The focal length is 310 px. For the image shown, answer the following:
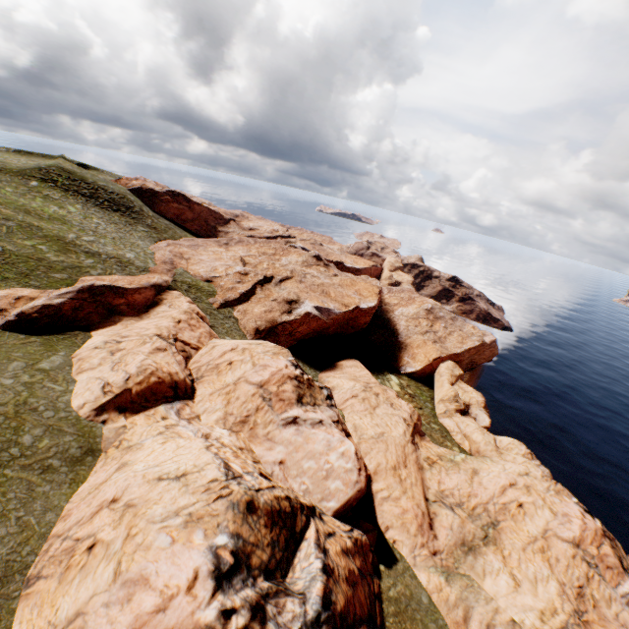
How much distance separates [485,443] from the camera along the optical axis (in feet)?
123

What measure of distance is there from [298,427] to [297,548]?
931cm

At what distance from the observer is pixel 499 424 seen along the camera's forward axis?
4844cm

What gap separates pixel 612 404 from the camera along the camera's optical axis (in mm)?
62844

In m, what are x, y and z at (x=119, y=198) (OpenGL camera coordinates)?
(-34.99, 20.89, -56.41)

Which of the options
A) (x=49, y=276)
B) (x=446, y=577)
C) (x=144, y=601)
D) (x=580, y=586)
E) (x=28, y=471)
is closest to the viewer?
(x=144, y=601)

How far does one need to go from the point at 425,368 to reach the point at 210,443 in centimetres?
4260

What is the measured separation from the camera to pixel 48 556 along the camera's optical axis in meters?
12.2

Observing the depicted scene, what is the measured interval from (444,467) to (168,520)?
997 inches

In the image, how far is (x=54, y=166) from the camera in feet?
175

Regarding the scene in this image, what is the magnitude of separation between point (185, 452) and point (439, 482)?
22618 millimetres

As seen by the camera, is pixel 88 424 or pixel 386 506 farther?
pixel 386 506

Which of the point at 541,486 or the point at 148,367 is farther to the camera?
the point at 541,486

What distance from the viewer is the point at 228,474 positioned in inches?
538

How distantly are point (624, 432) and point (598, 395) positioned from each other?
40.9 ft

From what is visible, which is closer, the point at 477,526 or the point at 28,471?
the point at 28,471

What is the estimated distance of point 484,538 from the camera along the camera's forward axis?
2317 cm

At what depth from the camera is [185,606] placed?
30.9 feet

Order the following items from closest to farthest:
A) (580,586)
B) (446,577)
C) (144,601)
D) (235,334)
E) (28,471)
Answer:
(144,601), (28,471), (446,577), (580,586), (235,334)

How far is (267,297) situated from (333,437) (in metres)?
28.6

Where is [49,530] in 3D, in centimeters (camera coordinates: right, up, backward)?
(-1130, -921, -1342)

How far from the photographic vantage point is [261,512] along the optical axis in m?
12.9

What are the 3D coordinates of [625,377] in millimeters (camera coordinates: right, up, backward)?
(76158, -15520, -77000)
